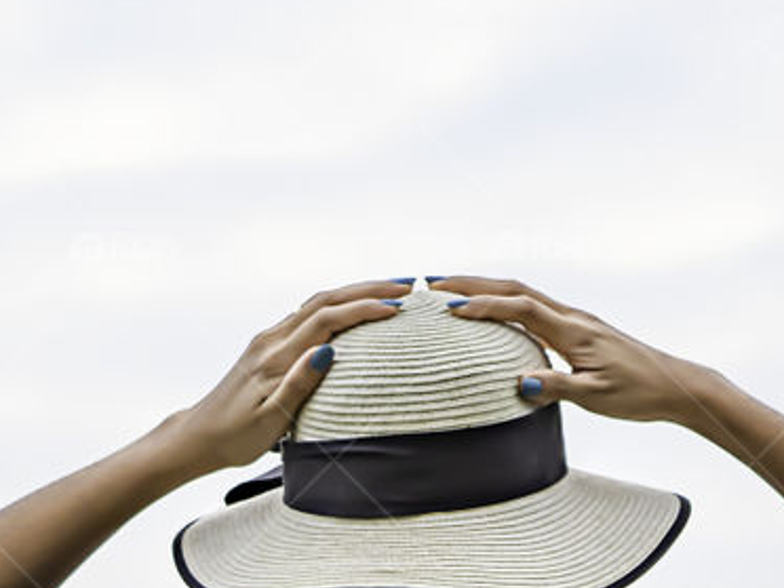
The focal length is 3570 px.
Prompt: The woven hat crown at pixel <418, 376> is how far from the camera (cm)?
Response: 253.3 cm

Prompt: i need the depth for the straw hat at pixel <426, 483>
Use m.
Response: 2.499 m

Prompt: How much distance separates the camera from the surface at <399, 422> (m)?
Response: 2.517 m

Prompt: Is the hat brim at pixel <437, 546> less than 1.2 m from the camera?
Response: no

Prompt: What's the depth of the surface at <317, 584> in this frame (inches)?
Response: 95.0 in

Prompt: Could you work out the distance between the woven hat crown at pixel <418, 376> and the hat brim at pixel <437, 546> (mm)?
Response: 140 mm

